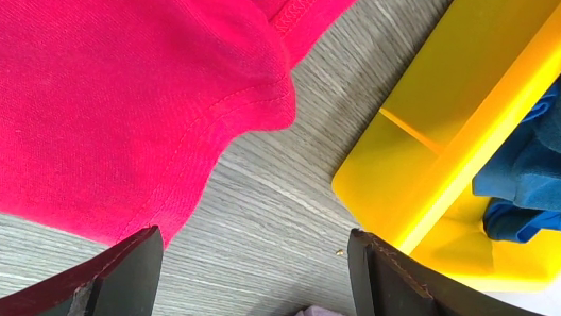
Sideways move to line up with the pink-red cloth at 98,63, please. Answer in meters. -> Left 0.049 m
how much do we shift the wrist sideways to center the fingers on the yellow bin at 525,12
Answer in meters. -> Right 0.100 m
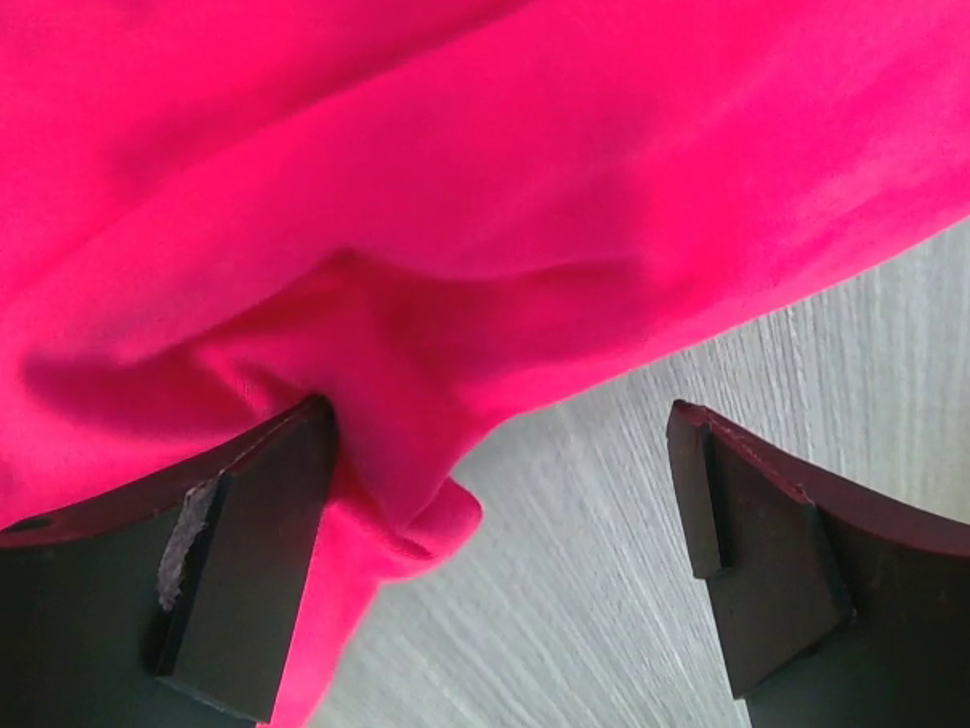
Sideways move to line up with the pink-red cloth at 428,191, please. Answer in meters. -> Left 0.016 m
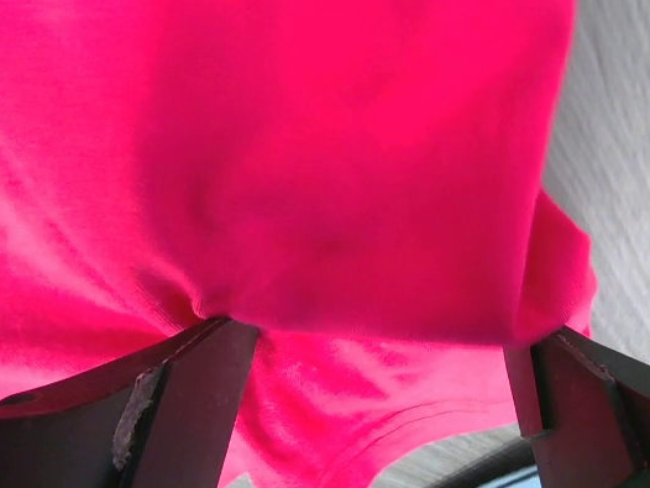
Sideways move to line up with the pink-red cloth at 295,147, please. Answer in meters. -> Left 0.018 m
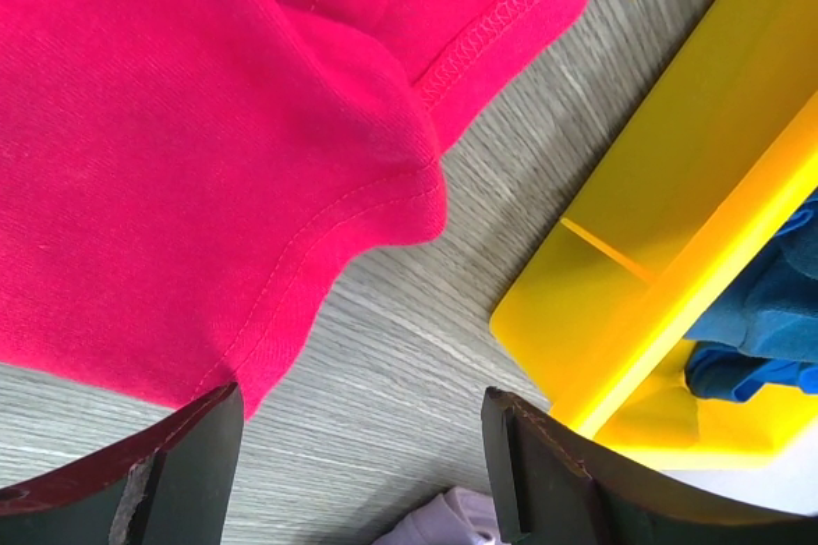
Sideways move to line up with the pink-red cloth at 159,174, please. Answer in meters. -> Left 0.042 m
